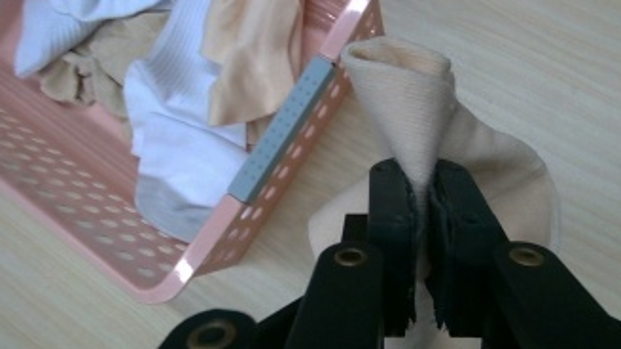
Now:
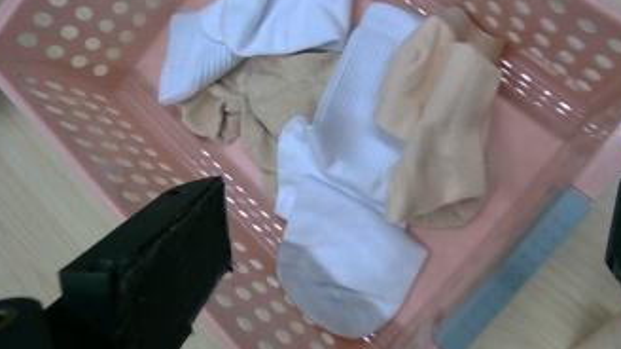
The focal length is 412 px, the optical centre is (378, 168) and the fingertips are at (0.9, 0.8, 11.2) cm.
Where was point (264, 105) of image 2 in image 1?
[110, 60]
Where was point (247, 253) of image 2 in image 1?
[106, 190]
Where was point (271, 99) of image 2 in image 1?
[116, 55]
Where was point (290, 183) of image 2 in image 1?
[140, 123]
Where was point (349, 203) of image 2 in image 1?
[192, 132]
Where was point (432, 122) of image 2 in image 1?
[242, 45]
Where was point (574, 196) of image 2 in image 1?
[319, 59]
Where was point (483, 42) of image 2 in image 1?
out of view
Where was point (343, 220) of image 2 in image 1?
[189, 148]
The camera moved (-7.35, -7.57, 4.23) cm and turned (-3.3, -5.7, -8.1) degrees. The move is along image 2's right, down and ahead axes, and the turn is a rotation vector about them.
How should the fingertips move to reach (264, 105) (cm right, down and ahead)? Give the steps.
Match in image 1: (110, 60)
Lens distortion: small
Corrected for the turn = (110, 60) rotated by (3.3, 5.7, 8.1) degrees = (179, 8)
Disparity in y = 8 - 105 = -97 px
Pixels from centre = 8 - 168 = -160 px
Depth = (focal length * move down - pixels from centre * move ahead) / disparity = (412 * (-7.57) - (-160) * 4.23) / (-97) = (-3118.84 - (-676.8)) / (-97) = -2442.04 / (-97) = 25.2 cm
Right of the camera = (x - centre x) * depth / focal length = (264 - 378) * 25.2 / 412 = -7.0 cm
Down from the camera = (y - centre y) * depth / focal length = (105 - 168) * 25.2 / 412 = -3.9 cm
Offset = (right, down, depth) - fingertips = (-7.0, -3.9, 25.2) - (0.9, 0.8, 11.2) = (-7.9, -4.7, 14.0) cm
Between the fingers? no
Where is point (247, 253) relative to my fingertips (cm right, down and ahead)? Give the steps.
Match in image 1: (106, 190)
Lens distortion: small
Corrected for the turn = (106, 190) rotated by (3.3, 5.7, 8.1) degrees = (162, 132)
Disparity in y = 132 - 253 = -121 px
Pixels from centre = 132 - 168 = -36 px
Depth = (focal length * move down - pixels from centre * move ahead) / disparity = (412 * (-7.57) - (-36) * 4.23) / (-121) = (-3118.84 - (-152.28)) / (-121) = -2966.56 / (-121) = 24.5 cm
Right of the camera = (x - centre x) * depth / focal length = (247 - 378) * 24.5 / 412 = -7.8 cm
Down from the camera = (y - centre y) * depth / focal length = (253 - 168) * 24.5 / 412 = 5.1 cm
Offset = (right, down, depth) - fingertips = (-7.8, 5.1, 24.5) - (0.9, 0.8, 11.2) = (-8.7, 4.3, 13.3) cm
Between the fingers? no
